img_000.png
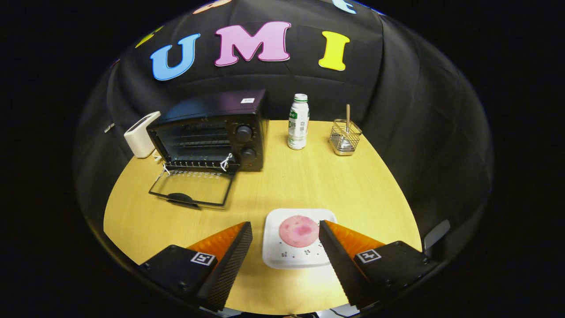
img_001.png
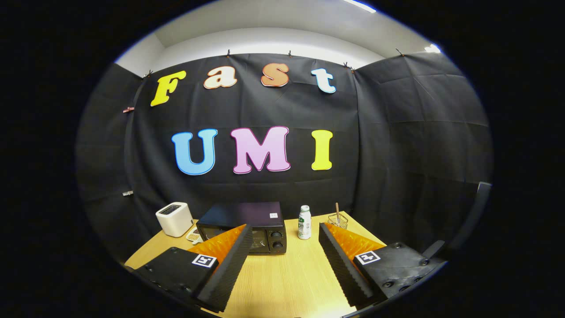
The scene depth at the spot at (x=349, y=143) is 1.030m.
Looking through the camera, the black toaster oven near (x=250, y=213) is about 0.529m away.
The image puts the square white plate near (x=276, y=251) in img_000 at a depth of 0.238m.
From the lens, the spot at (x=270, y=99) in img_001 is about 0.865m away.
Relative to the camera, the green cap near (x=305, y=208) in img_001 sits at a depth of 0.587m.
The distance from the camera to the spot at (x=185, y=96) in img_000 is 0.536m.
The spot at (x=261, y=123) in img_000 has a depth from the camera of 0.301m.
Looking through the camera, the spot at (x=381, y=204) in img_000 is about 0.320m away.
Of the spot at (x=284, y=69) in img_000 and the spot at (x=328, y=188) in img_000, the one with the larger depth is the spot at (x=284, y=69) in img_000.
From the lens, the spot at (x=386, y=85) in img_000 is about 0.587m away.
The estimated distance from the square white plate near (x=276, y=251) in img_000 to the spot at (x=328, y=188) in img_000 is 0.219m.
